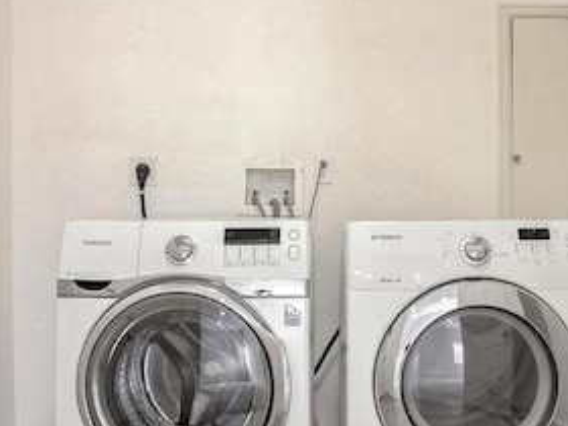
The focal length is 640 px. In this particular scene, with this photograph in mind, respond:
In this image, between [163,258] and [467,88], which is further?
[467,88]

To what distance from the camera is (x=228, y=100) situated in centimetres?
239

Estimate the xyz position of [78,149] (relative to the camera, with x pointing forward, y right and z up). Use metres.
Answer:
(2.43, -0.76, 0.23)

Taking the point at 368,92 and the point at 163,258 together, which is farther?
the point at 368,92

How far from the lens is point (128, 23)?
2427 mm

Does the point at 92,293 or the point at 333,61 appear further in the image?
the point at 333,61

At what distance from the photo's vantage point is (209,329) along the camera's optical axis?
5.28ft

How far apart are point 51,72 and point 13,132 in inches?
10.5

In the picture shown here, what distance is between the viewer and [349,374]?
1.56 meters

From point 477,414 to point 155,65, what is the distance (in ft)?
5.43

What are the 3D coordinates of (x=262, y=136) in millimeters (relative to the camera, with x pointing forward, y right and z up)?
(2374, -74, 277)

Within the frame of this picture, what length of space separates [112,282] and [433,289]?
2.56 ft

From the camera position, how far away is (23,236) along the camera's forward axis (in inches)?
96.2

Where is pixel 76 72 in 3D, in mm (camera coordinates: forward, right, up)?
(2442, -763, 518)

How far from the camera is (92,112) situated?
8.00 ft

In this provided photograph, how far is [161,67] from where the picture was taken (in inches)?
95.0

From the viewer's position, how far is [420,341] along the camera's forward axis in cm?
154

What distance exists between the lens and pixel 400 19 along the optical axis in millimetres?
2354

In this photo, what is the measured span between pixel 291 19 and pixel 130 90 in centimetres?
65

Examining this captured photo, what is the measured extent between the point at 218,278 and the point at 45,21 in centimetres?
143

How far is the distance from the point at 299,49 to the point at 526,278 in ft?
4.13
